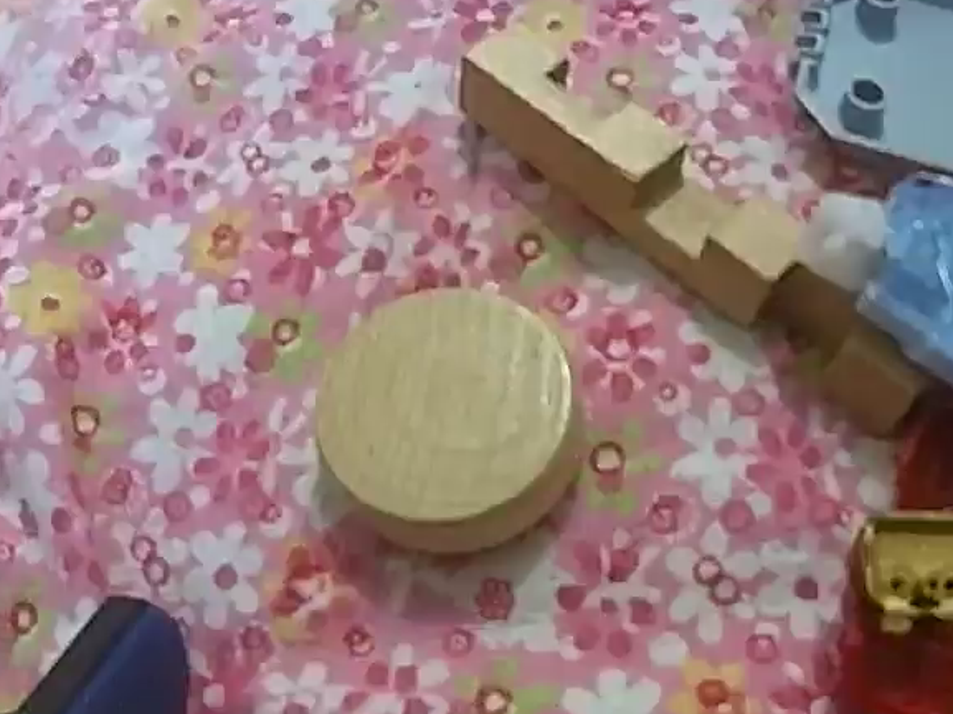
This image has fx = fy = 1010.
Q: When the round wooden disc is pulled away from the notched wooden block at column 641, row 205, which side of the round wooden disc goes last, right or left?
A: right
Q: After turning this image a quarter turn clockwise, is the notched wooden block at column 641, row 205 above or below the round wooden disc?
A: below
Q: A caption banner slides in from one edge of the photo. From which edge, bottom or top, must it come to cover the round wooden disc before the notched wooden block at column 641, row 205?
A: bottom
